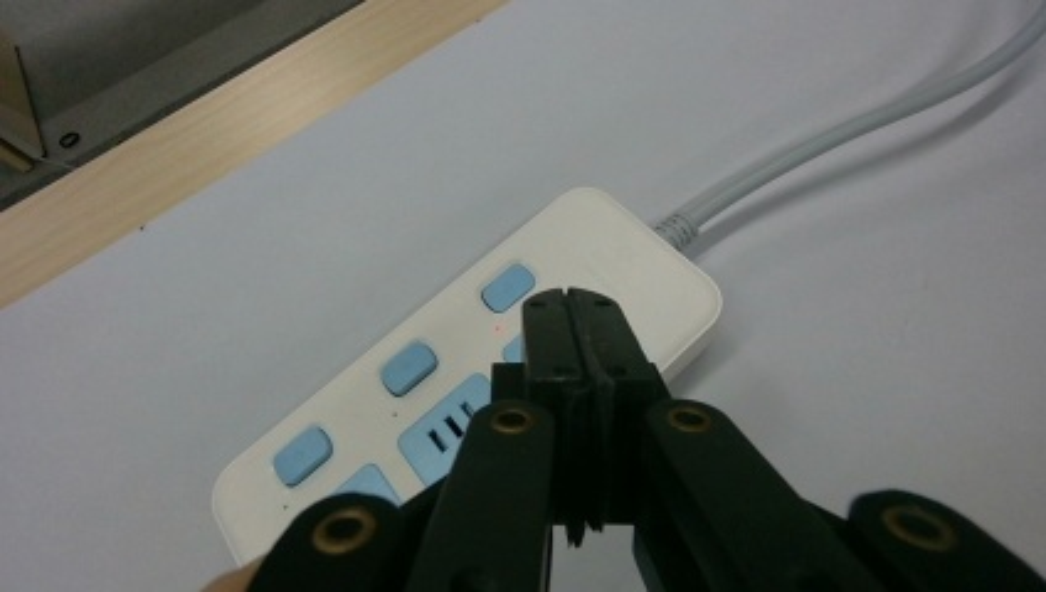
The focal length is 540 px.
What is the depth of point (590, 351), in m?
0.09
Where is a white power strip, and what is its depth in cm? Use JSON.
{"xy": [617, 255], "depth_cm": 18.4}
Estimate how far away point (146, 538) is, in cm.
19.5
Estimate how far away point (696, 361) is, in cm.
19.6
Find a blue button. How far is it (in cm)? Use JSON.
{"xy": [509, 284], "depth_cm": 18.4}
